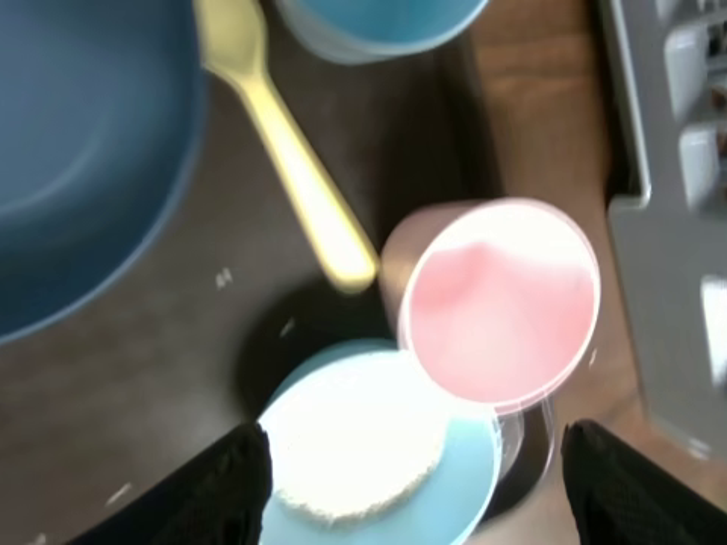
Turned upside down by a half turn, would the image show the brown serving tray seen at [78, 411] in its left half?

no

When painting this scene from back to front, would the yellow plastic spoon seen at [323, 217] be painted after the small light blue plastic cup seen at [376, 40]?

no

Under the rule 'ignore the yellow plastic spoon seen at [323, 217] unless it is the farther of it and the small light blue plastic cup seen at [376, 40] from the lens', is the yellow plastic spoon seen at [323, 217] ignored?

no

